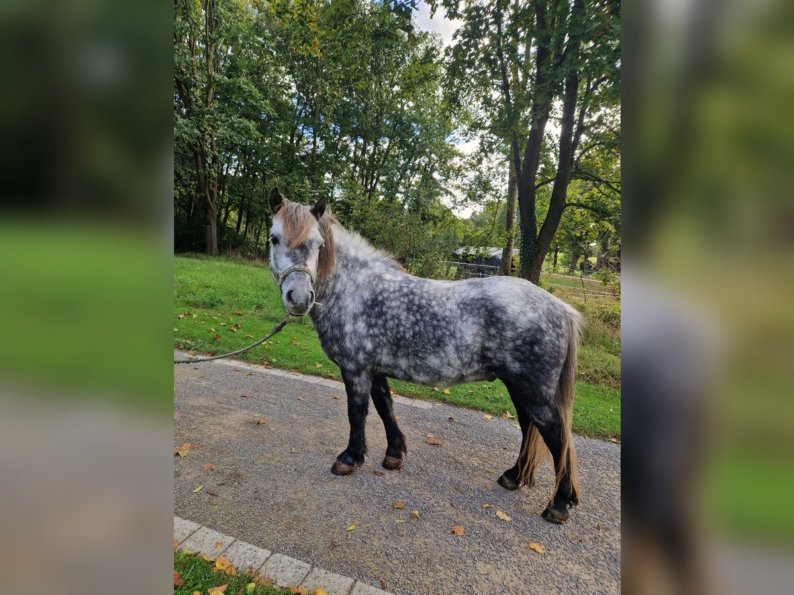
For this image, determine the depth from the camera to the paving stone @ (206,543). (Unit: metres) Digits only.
1.68
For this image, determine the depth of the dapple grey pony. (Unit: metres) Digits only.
1.85
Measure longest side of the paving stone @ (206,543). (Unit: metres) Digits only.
0.22
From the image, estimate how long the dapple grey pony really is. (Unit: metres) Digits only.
1.56
